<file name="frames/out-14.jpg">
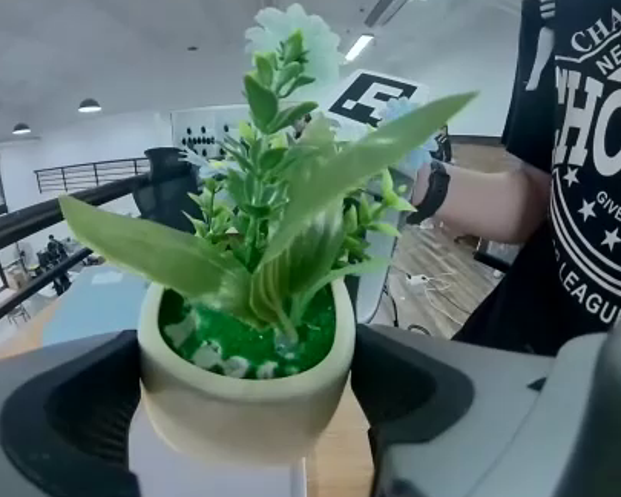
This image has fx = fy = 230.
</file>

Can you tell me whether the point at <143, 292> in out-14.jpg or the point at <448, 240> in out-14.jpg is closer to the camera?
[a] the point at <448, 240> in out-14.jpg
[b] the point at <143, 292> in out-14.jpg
b
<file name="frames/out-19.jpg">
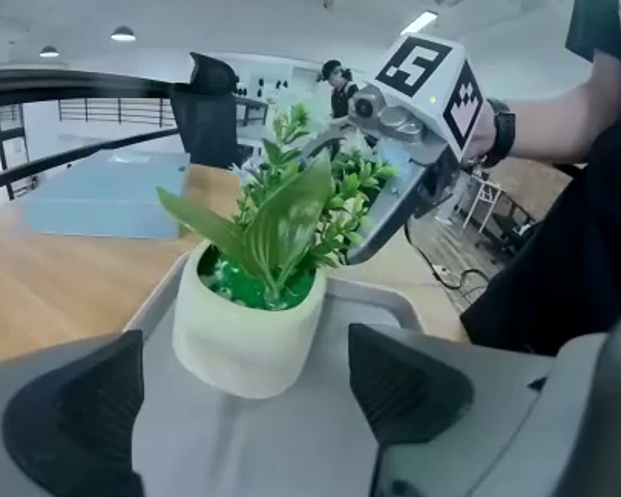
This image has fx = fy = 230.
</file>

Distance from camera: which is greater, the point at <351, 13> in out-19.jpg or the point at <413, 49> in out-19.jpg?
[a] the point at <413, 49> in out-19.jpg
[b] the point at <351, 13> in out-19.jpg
b
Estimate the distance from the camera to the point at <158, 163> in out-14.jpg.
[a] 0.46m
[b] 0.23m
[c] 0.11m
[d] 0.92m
d
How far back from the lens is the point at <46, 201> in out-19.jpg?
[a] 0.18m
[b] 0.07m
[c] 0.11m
a
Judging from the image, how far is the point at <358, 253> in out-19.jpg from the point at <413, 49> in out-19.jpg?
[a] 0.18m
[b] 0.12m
a
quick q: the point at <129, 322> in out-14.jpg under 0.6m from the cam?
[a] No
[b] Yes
b
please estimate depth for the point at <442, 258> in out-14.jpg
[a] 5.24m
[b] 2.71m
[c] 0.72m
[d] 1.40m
b
